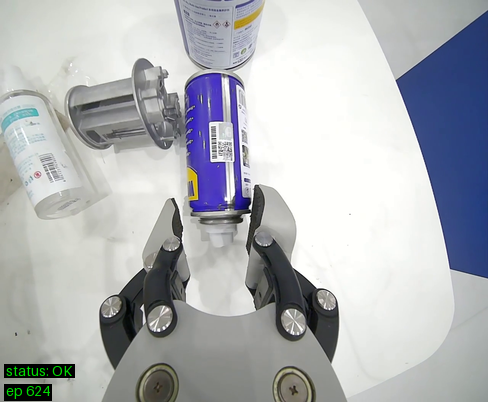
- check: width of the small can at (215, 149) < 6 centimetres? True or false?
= True.
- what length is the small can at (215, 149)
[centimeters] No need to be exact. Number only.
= 11
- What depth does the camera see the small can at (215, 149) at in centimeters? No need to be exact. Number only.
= 11
